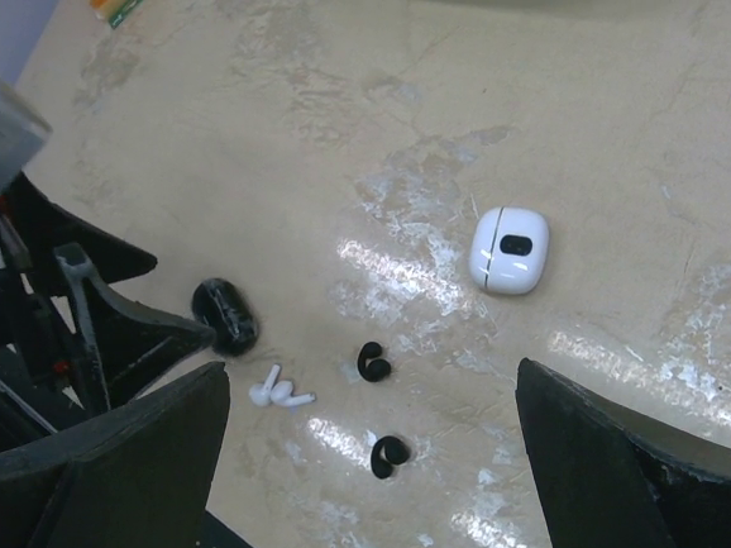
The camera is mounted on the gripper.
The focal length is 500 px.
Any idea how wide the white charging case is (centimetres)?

4.4 cm.

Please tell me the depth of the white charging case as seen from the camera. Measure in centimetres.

29.6 cm.

